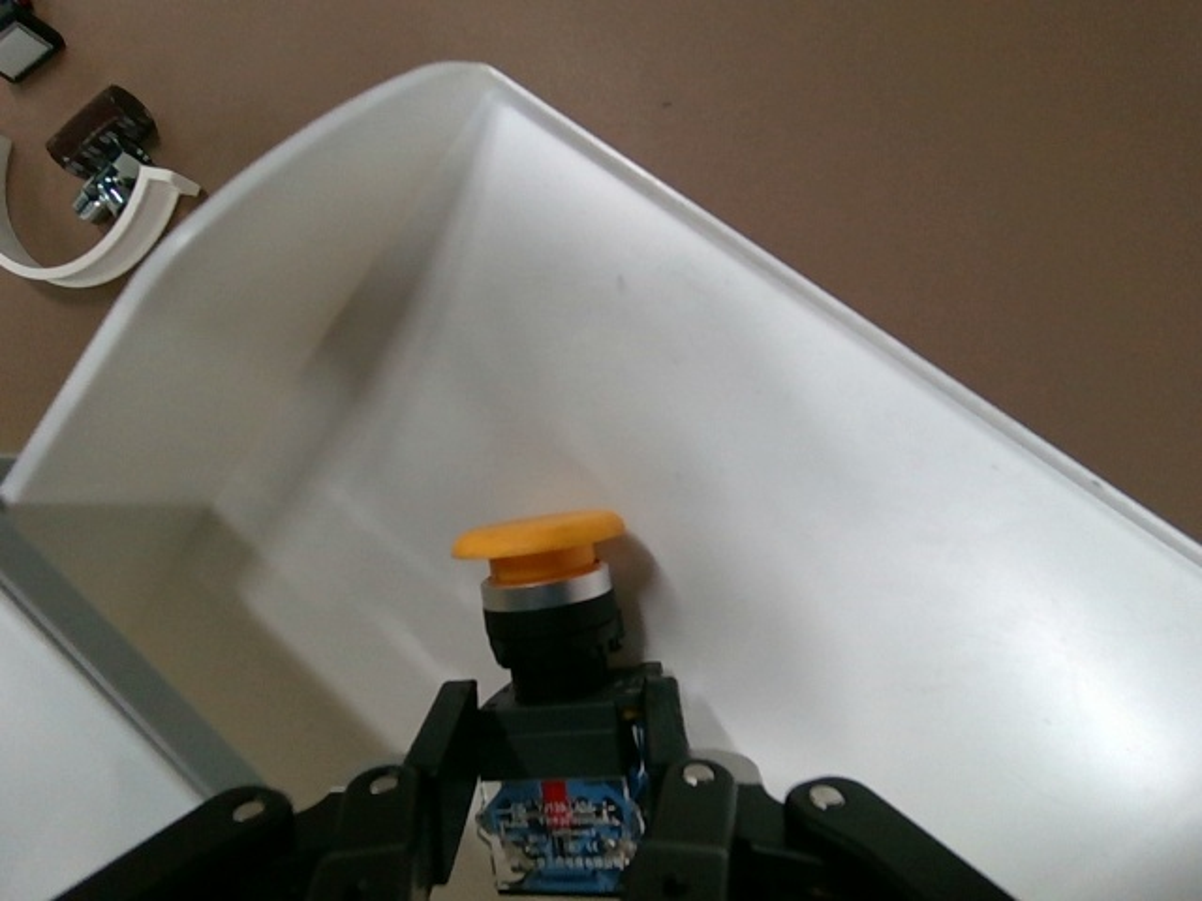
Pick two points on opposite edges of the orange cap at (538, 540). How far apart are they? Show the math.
Physical span ≈ 1.4 cm
Edge pixels: (535, 516), (545, 581)
Span in pixels = √((545 - 535)² + (581 - 516)²) = 66 px
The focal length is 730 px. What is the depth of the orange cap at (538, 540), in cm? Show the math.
Depth = focal length · physical span / span in pixels = 730 · 1.4 / 66 = 15.5 cm
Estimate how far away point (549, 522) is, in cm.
15.3
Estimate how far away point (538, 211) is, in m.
0.184
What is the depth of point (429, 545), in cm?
19.1
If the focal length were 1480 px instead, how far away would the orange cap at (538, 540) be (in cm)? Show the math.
Depth = focal length · physical span / span in pixels = 1480 · 1.4 / 66 = 31.4 cm
